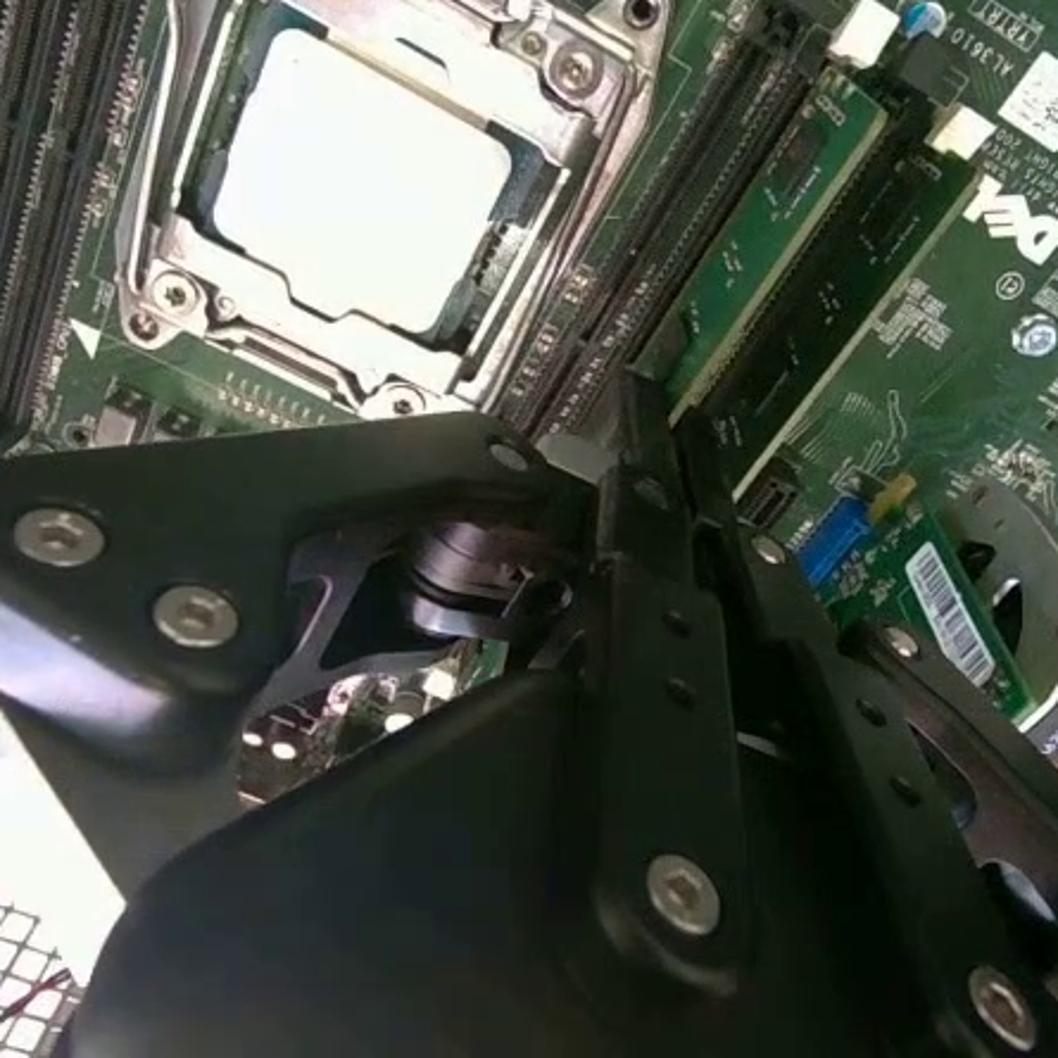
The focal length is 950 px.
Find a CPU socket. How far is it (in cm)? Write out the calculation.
Pixel: (381, 169)
Endpoints: (151, 110), (597, 218)
Size in the image = √((597 − 151)² + (218 − 110)²) = 459 px
Actual size ≈ 7.8 cm
Distance from the camera = focal length × actual size / size in the image = 950 × 7.8 / 459 = 16.1 cm
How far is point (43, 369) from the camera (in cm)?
18.8
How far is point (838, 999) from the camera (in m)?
0.068
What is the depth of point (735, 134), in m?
0.159
